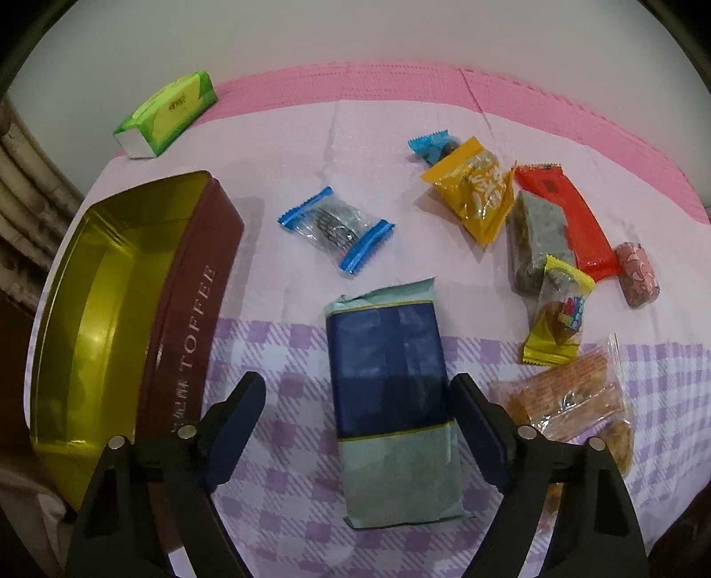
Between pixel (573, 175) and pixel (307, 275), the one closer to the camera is pixel (307, 275).
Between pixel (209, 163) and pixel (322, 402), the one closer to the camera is pixel (322, 402).
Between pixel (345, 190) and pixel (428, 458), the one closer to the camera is pixel (428, 458).
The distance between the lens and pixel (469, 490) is 10 centimeters.
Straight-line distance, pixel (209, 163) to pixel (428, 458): 29 centimeters.
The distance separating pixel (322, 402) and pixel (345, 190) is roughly 14 centimeters.
